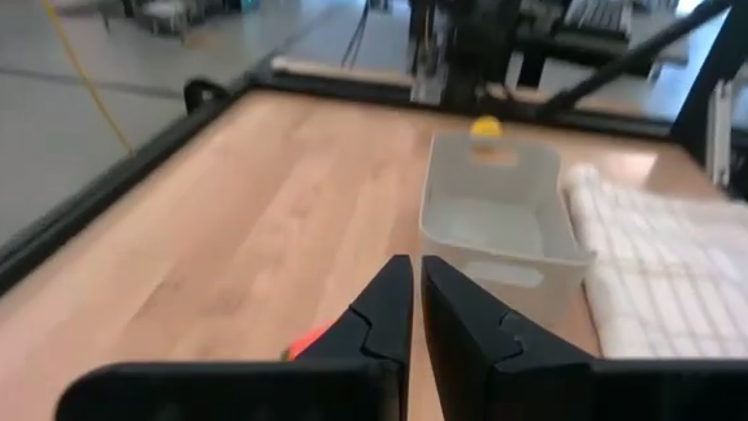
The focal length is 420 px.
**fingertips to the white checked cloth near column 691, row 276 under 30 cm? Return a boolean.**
false

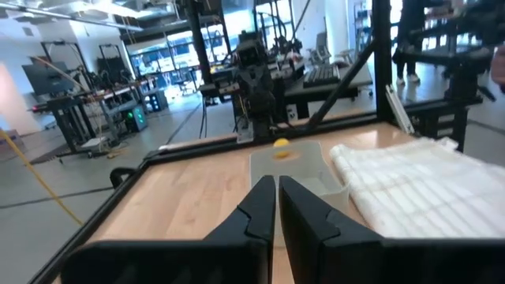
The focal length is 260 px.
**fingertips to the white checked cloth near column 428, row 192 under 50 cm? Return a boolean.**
true

